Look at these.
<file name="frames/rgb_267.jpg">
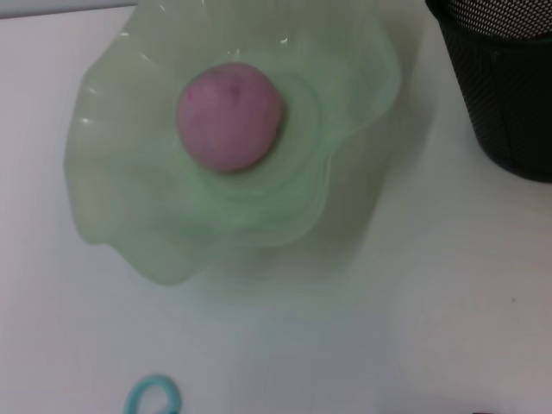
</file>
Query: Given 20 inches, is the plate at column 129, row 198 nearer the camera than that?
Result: yes
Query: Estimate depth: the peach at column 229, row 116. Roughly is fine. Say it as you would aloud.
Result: eleven inches
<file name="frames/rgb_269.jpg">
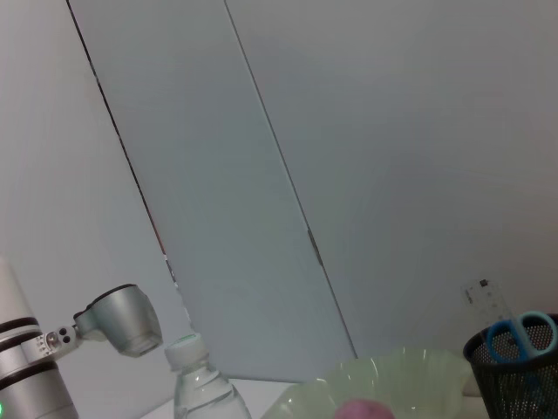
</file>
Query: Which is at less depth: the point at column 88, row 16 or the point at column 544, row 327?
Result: the point at column 544, row 327
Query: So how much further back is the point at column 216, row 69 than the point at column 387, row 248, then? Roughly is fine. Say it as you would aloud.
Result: five inches
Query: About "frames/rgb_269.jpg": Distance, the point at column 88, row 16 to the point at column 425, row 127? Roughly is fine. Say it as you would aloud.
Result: twenty-seven inches
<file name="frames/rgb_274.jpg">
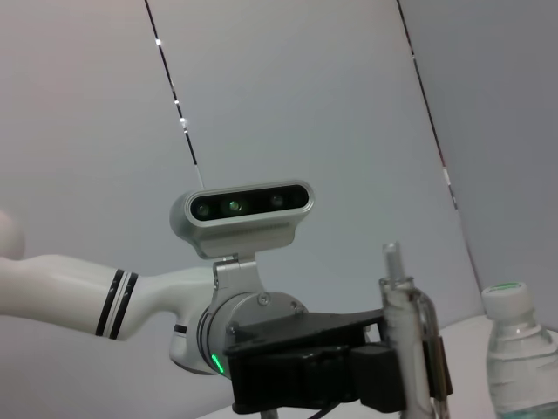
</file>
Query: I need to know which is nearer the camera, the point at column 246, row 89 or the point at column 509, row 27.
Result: the point at column 509, row 27
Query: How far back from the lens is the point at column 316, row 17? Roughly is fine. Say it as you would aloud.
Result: thirty-five inches
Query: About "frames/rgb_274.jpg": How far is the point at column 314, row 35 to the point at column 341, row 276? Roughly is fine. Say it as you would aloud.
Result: sixteen inches
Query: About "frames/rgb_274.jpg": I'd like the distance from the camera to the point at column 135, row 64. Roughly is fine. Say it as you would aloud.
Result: thirty-three inches
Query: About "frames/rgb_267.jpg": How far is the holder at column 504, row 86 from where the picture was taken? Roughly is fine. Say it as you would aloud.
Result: seven inches
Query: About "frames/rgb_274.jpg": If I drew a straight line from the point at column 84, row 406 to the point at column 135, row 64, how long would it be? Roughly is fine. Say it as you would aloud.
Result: twenty-one inches
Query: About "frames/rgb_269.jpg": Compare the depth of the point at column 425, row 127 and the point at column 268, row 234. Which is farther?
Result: the point at column 268, row 234
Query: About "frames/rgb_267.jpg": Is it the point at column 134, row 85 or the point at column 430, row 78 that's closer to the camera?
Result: the point at column 430, row 78
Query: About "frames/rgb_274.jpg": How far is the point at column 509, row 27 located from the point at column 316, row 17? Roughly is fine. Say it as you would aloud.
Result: thirteen inches
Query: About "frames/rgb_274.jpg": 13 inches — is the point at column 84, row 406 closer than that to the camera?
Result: no
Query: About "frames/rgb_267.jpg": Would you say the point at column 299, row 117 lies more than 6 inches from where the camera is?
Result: yes
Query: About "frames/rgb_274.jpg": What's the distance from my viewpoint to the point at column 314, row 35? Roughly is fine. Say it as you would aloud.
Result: thirty-five inches
